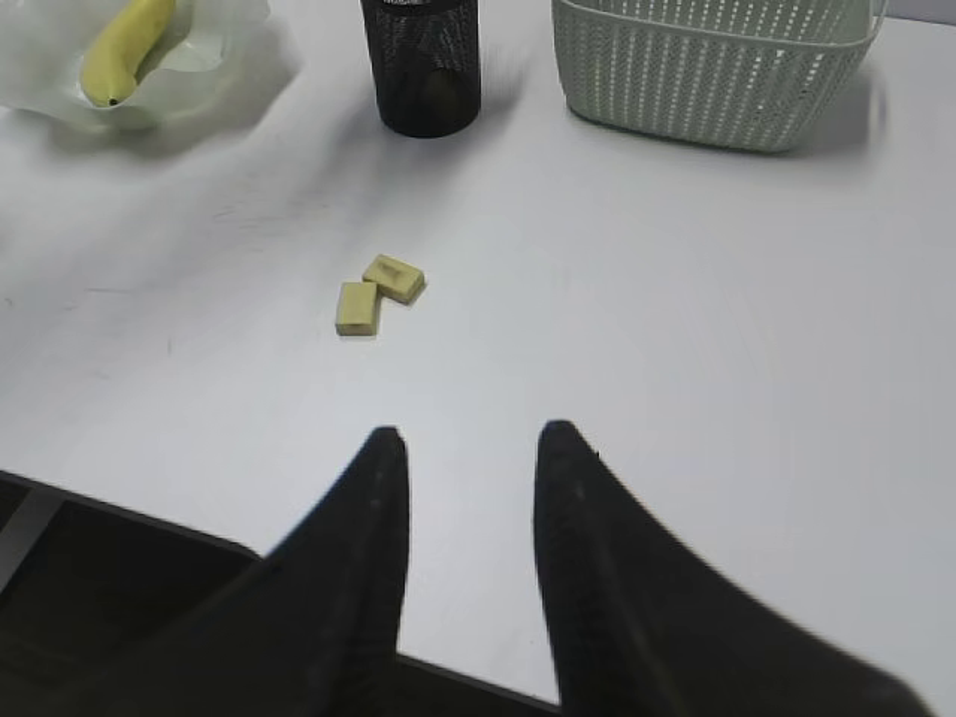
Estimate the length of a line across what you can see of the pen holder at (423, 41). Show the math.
Physical size: about 7.0 cm
Edges: (372, 70), (478, 65)
Size in pixels = sqrt((478 - 372)^2 + (70 - 65)^2) = 106 px
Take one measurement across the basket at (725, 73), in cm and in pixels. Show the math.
Physical size: about 17.2 cm
Edges: (560, 76), (850, 76)
Size in pixels = 850 - 560 = 290 px
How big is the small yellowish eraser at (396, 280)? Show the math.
Physical size: about 3.2 cm
Edges: (369, 266), (418, 291)
Size in pixels = sqrt((418 - 369)^2 + (291 - 266)^2) = 55 px
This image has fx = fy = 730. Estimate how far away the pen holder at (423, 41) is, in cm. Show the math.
Distance = focal length * physical size / size in pixels = 730 * 7.0 / 106 = 48.2 cm
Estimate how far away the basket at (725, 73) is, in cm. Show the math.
Distance = focal length * physical size / size in pixels = 730 * 17.2 / 290 = 43.3 cm
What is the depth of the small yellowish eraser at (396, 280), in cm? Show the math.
Distance = focal length * physical size / size in pixels = 730 * 3.2 / 55 = 42.5 cm
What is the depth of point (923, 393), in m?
0.363
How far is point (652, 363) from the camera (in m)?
0.381
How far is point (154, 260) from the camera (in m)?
0.444
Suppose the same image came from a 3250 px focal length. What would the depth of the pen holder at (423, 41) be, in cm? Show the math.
Distance = focal length * physical size / size in pixels = 3250 * 7.0 / 106 = 214.6 cm
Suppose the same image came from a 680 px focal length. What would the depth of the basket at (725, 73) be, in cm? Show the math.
Distance = focal length * physical size / size in pixels = 680 * 17.2 / 290 = 40.3 cm
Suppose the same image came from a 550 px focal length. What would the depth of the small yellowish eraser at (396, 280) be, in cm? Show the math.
Distance = focal length * physical size / size in pixels = 550 * 3.2 / 55 = 32.0 cm
